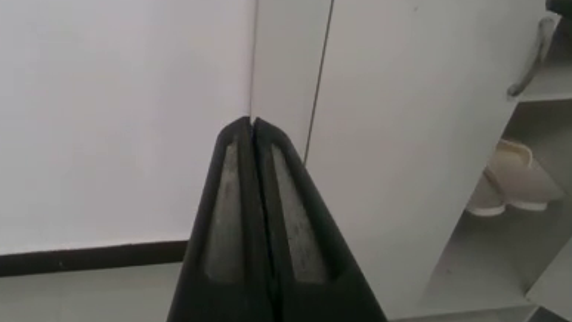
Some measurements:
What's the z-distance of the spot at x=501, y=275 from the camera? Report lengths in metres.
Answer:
It's roughly 0.937 m from the lens.
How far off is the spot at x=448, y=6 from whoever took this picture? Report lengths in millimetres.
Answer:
Close to 441 mm.
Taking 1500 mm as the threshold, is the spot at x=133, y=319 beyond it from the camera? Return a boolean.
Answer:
false
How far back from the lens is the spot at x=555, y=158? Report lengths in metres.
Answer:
It's 0.821 m away.
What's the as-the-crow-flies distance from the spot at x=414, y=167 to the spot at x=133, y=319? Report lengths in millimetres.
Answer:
It's about 594 mm.
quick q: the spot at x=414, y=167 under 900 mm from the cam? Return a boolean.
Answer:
true
